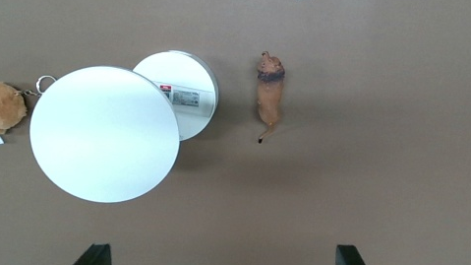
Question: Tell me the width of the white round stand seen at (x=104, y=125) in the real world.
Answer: Approximately 11.6 centimetres

